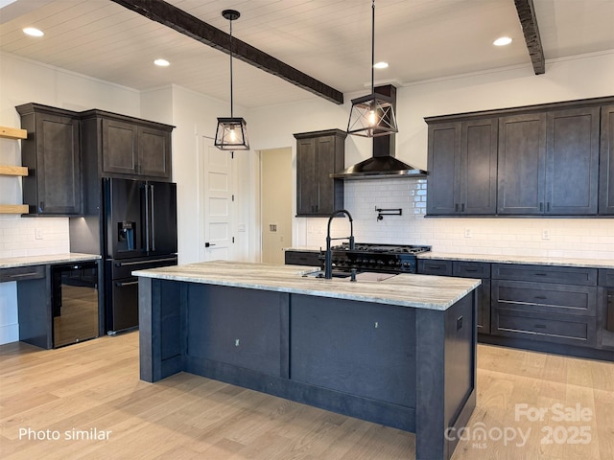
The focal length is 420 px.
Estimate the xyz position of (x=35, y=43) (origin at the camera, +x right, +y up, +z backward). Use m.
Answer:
(-2.66, 1.83, -4.15)

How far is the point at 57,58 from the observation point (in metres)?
4.55

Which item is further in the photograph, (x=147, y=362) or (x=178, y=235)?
(x=178, y=235)

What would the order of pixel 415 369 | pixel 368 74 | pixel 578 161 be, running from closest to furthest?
1. pixel 415 369
2. pixel 578 161
3. pixel 368 74

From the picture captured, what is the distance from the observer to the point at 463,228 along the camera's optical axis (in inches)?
200

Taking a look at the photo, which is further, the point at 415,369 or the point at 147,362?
the point at 147,362

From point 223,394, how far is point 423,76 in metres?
4.19

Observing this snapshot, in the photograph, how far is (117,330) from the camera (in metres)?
4.72

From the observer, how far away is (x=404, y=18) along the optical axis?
11.8 feet

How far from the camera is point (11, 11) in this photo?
2.95 metres

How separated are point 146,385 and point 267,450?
4.52 ft

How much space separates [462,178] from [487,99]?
40.6 inches

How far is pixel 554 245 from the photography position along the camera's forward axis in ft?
15.1

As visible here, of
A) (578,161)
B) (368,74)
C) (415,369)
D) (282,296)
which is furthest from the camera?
(368,74)

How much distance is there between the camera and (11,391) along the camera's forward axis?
323cm

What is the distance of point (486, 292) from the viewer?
434 centimetres

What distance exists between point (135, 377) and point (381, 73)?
13.6 feet

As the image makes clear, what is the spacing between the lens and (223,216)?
20.7ft

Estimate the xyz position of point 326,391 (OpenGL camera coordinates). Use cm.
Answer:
(13, -109, -286)

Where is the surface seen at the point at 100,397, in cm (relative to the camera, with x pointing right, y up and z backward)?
(-152, -123, -312)

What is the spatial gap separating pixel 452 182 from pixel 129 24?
3639mm

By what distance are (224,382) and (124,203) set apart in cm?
247

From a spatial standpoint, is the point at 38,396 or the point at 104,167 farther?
the point at 104,167
